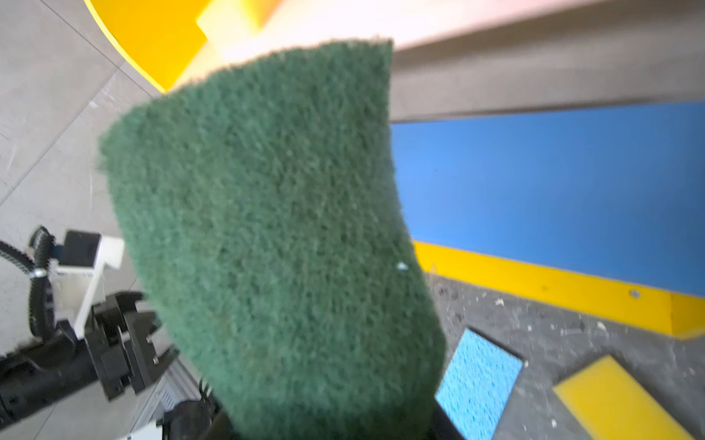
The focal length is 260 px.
The point at [486, 222] — depth?
About 338 mm.
Say the depth of the point at [417, 432].
About 65 mm.
Farther one, the point at [501, 189] or the point at [428, 167]?
The point at [428, 167].
